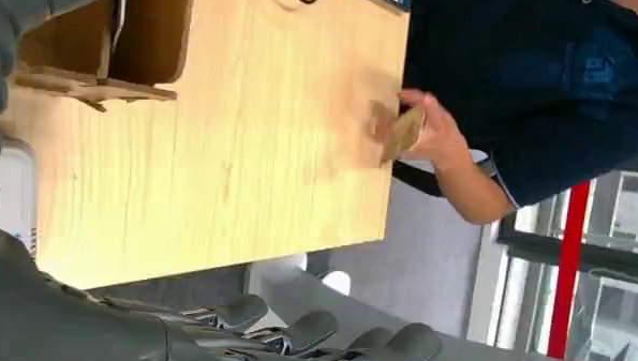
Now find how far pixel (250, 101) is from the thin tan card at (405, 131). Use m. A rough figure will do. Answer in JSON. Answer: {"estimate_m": 0.25}
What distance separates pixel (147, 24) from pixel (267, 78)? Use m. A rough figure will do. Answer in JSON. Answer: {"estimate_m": 0.22}
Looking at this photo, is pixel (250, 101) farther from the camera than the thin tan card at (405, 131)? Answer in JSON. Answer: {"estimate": false}
